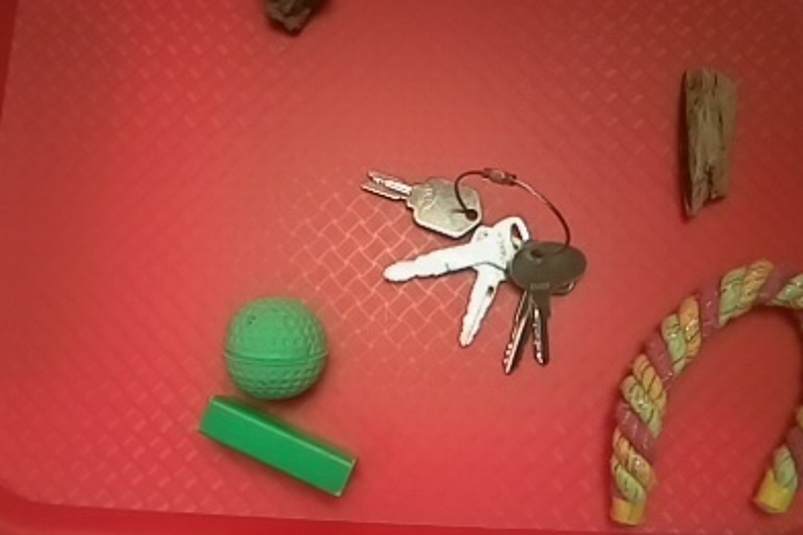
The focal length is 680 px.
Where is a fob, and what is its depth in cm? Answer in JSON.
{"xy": [547, 267], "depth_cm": 31.3}
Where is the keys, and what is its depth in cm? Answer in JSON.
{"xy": [484, 255], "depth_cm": 31.5}
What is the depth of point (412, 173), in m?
0.324
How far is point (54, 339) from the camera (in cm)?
32.2
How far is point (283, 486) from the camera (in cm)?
31.4
